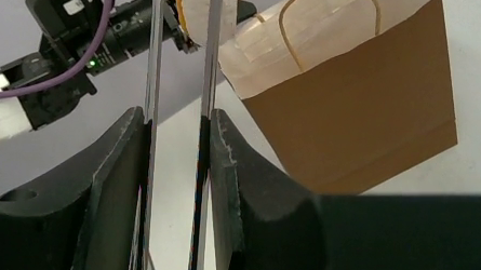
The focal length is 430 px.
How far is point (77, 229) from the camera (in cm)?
6.2
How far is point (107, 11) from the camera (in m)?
0.46
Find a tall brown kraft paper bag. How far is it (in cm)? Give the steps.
Location: (344, 90)
Endpoints: (265, 135), (445, 26)
Span in pixels = √((445 - 265)² + (135 - 26)²) = 210 px
Physical span ≈ 20.5 cm
Distance = focal length × physical span / span in pixels = 430 × 20.5 / 210 = 42.0 cm
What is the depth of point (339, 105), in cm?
44.0
